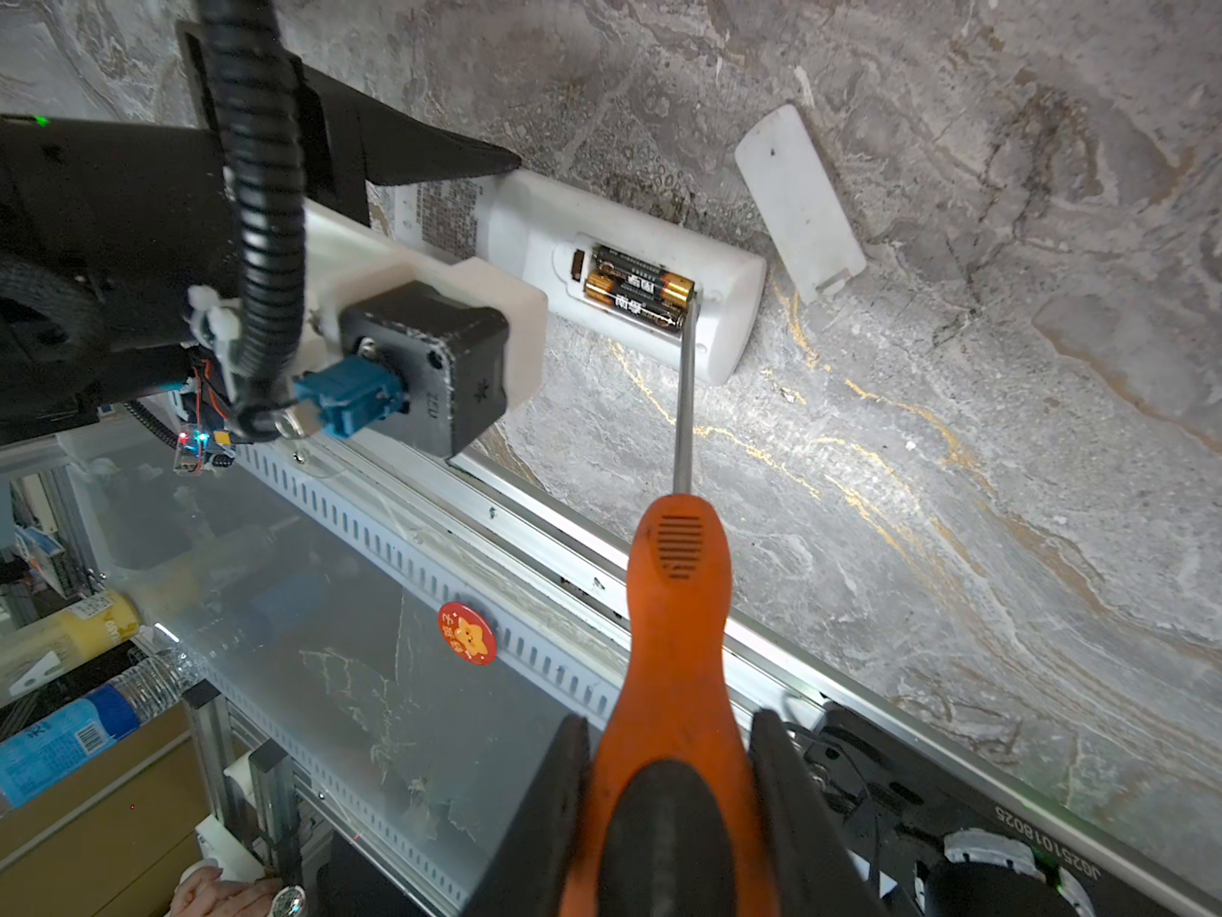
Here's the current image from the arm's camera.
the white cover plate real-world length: 0.062 m
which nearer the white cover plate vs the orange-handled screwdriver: The orange-handled screwdriver
